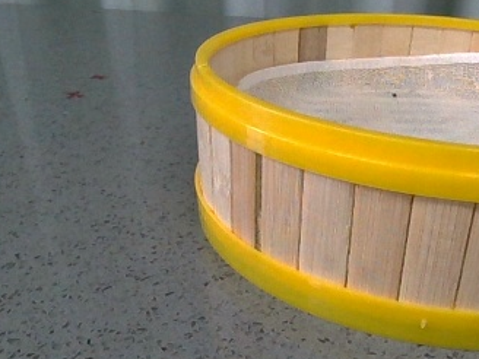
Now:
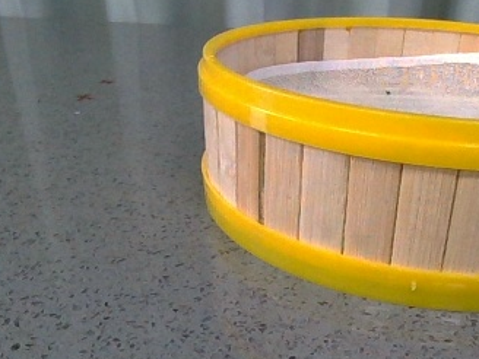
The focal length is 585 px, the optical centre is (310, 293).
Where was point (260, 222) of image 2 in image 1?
[257, 248]
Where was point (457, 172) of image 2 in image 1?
[474, 206]
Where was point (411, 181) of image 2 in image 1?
[422, 214]
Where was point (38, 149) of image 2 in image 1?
[23, 155]
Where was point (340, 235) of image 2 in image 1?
[344, 267]
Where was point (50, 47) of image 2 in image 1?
[41, 37]
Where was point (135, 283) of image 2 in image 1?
[120, 316]
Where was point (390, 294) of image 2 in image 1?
[397, 331]
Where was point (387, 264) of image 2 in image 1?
[395, 300]
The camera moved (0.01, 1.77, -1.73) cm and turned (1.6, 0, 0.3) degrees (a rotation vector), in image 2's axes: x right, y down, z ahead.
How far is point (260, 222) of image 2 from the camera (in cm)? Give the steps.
Same point in image 1: (257, 248)
Lens distortion: small
With the camera's turn undone = (257, 248) rotated by (-1.6, 0, -0.3) degrees = (257, 265)
Disparity in y = 265 - 222 = 43 px
Pixels from centre = 265 - 293 = -28 px
Depth = (focal length · move down - pixels from centre · move ahead) / disparity = (585 · 1.77 - (-28) · (-1.73)) / 43 = (1035.45 - 48.44) / 43 = 987.01 / 43 = 23.0 cm
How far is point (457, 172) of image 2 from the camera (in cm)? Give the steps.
Same point in image 1: (474, 206)
Lens distortion: small
With the camera's turn undone = (474, 206) rotated by (-1.6, 0, -0.3) degrees = (473, 222)
Disparity in y = 222 - 172 = 50 px
Pixels from centre = 222 - 293 = -71 px
Depth = (focal length · move down - pixels from centre · move ahead) / disparity = (585 · 1.77 - (-71) · (-1.73)) / 50 = (1035.45 - 122.83) / 50 = 912.62 / 50 = 18.3 cm
